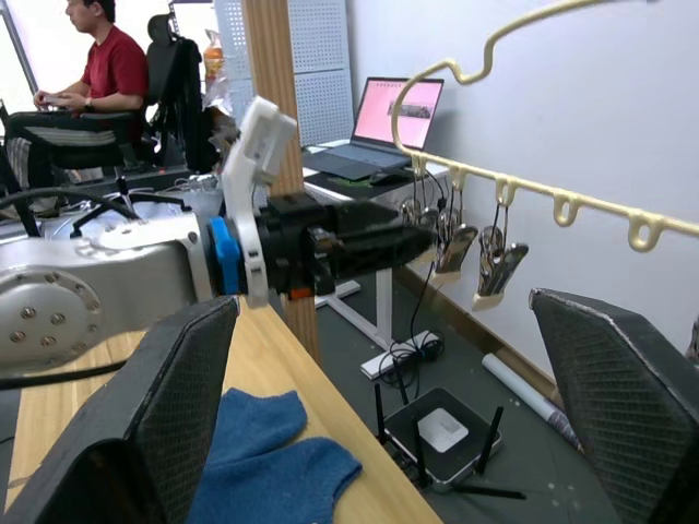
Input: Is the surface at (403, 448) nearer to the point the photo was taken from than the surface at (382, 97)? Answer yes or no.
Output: yes
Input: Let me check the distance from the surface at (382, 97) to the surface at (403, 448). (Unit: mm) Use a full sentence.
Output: The distance of the surface at (382, 97) from the surface at (403, 448) is about 1040 millimetres.
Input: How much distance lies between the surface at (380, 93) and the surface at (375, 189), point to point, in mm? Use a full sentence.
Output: The estimated distance from the surface at (375, 189) to the surface at (380, 93) is 473 millimetres.
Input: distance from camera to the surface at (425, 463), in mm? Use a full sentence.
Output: Along the camera's viewing axis, the surface at (425, 463) is 969 millimetres out.
